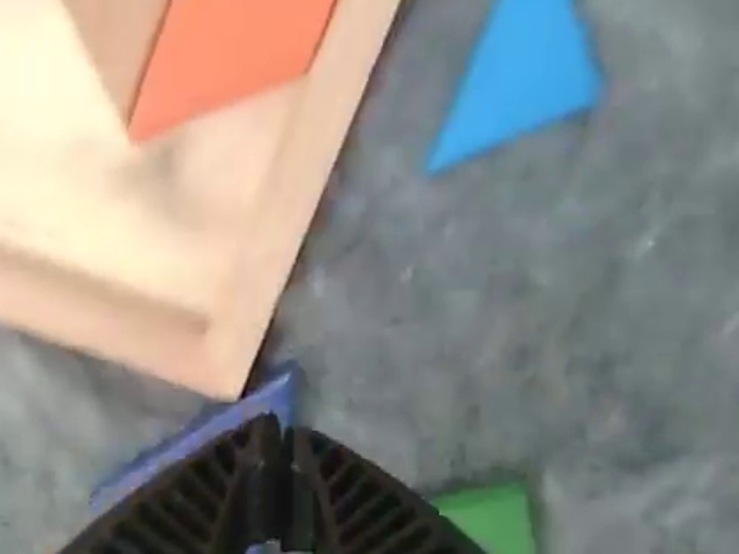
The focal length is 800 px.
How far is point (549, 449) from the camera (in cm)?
16.9
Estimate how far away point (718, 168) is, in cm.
15.8
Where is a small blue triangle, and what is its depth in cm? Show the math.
Pixel: (531, 74)
Edge pixels: (479, 42), (599, 93)
Apparent size = √((599 − 479)² + (93 − 42)²) = 130 px
True size ≈ 2.4 cm
Depth = focal length × true size ÷ apparent size = 800 × 2.4 ÷ 130 = 14.8 cm
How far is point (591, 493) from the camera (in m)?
0.171
